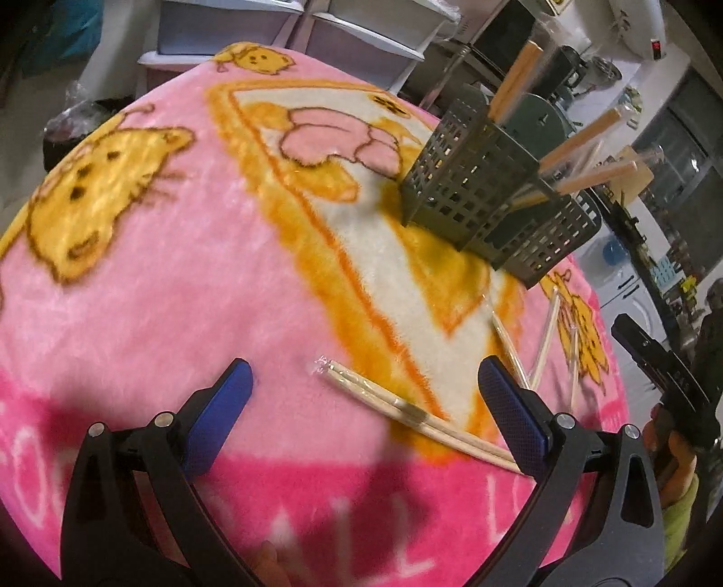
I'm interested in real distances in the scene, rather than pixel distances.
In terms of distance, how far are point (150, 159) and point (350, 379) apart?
198mm

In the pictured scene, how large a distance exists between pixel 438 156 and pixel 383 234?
80 mm

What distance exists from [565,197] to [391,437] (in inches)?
9.02

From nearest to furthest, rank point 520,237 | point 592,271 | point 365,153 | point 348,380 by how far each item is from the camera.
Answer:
point 348,380 < point 520,237 < point 365,153 < point 592,271

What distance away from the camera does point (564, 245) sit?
8.91 inches

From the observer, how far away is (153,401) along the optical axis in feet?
0.266

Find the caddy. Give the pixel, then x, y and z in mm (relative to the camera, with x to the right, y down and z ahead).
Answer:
[488, 193], at (101, -74, 195)

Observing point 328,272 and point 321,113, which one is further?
point 321,113

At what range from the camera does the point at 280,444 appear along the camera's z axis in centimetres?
9.7

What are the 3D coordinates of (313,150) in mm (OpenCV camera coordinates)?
(-42, -124, 227)

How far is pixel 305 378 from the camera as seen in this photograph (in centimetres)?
11.8

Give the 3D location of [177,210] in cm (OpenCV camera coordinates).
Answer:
(-10.6, -4.5, 13.2)

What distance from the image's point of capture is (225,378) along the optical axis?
8.8 cm

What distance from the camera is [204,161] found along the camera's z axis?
0.530 ft

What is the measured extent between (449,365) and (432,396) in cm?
2.6

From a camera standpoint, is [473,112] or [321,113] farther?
[321,113]

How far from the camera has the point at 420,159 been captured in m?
0.236

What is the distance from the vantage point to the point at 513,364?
0.601 feet
